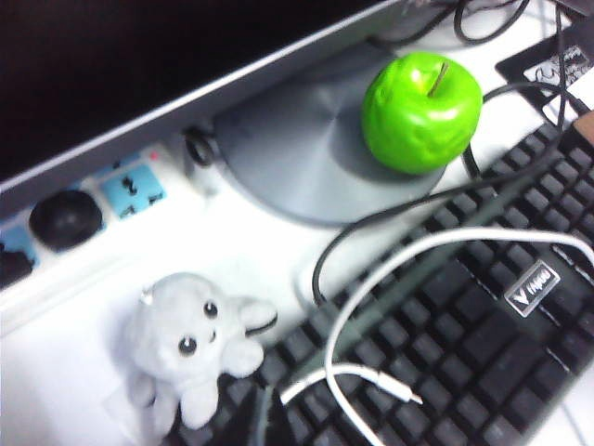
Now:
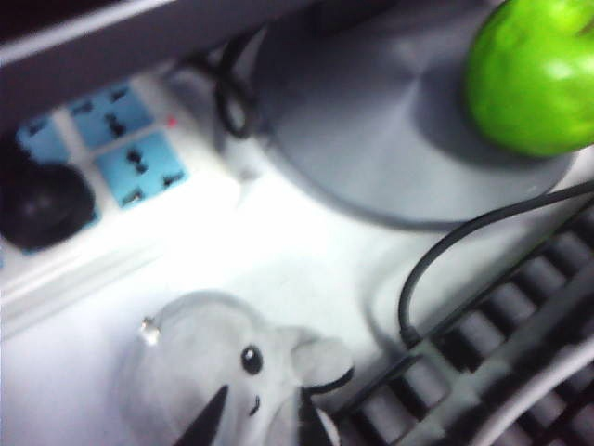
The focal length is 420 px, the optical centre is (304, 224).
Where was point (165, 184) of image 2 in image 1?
[150, 201]
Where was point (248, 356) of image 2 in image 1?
[208, 307]
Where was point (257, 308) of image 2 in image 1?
[219, 286]
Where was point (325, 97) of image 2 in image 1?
[266, 132]
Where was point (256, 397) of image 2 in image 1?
[213, 331]
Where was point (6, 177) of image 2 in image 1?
[45, 202]
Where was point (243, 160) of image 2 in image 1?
[207, 182]
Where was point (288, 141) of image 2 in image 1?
[238, 167]
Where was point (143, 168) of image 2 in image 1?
[134, 191]
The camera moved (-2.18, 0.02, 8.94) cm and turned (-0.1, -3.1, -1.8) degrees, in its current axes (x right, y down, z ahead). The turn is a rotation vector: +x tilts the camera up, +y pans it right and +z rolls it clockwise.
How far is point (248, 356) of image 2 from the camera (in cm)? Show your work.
In image 1: (208, 307)
Lens distortion: small
Without the rotation = (208, 307) rotated by (0.1, 3.1, 1.8) degrees = (229, 303)
Parallax in y = 303 - 356 = -53 px
Pixels from centre = 303 - 224 = 79 px
Depth = (focal length * move down - pixels from centre * move ahead) / parallax = (420 * 0.02 - 79 * 8.94) / (-53) = (8.4 - 706.26) / (-53) = -697.86 / (-53) = 13.2 cm
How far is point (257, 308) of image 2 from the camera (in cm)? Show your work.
In image 1: (219, 286)
Lens distortion: small
Without the rotation = (219, 286) rotated by (0.1, 3.1, 1.8) degrees = (241, 282)
Parallax in y = 282 - 308 = -26 px
Pixels from centre = 282 - 224 = 58 px
Depth = (focal length * move down - pixels from centre * move ahead) / parallax = (420 * 0.02 - 58 * 8.94) / (-26) = (8.4 - 518.52) / (-26) = -510.12 / (-26) = 19.6 cm
